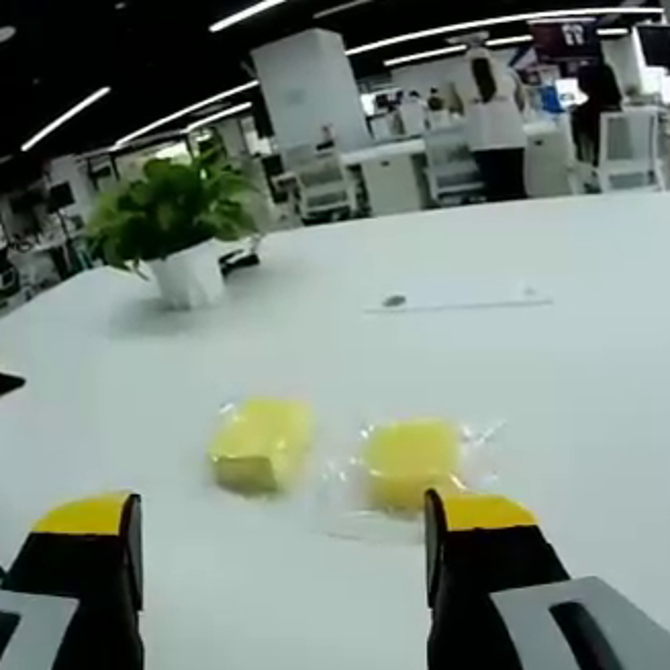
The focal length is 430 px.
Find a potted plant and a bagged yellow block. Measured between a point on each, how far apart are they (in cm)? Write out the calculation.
Potted plant: at (164, 221), depth ≈ 77.6 cm
Bagged yellow block: at (260, 448), depth ≈ 37.1 cm
Gap in the image plane ≈ 35.0 cm
Depth gap = 77.6 - 37.1 = 40.5 cm
Straight-line distance = sqrt(gap in the image plane^2 + depth gap^2) = sqrt(35.0^2 + 40.5^2) = 53.5 cm
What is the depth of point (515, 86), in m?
2.239
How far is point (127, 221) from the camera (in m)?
0.824
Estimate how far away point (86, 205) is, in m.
5.477
